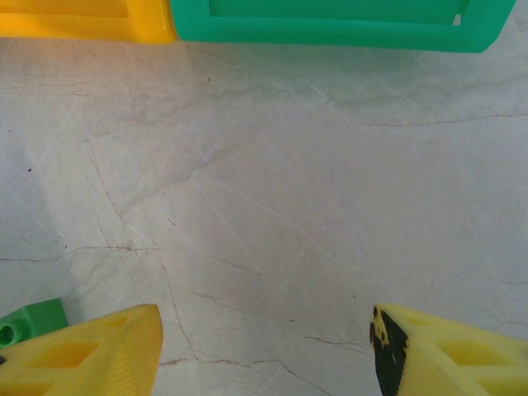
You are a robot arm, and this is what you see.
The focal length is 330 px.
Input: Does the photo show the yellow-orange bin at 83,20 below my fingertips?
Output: No
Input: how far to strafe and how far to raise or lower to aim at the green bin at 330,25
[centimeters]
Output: Right 2.4 cm, up 7.8 cm
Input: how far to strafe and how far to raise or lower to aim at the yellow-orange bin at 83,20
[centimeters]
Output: Left 7.2 cm, up 8.0 cm
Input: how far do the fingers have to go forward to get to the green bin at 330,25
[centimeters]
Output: 6.7 cm
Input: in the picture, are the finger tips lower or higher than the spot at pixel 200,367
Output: Higher
